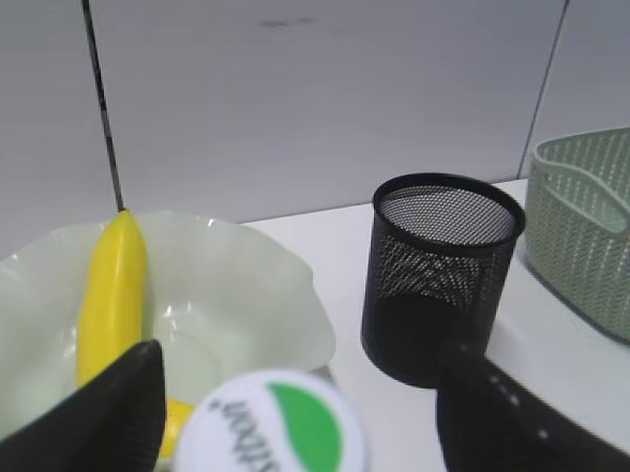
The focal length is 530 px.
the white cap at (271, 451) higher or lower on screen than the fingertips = lower
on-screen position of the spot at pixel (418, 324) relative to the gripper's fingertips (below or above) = above
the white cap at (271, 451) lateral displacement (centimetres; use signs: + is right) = -0.5
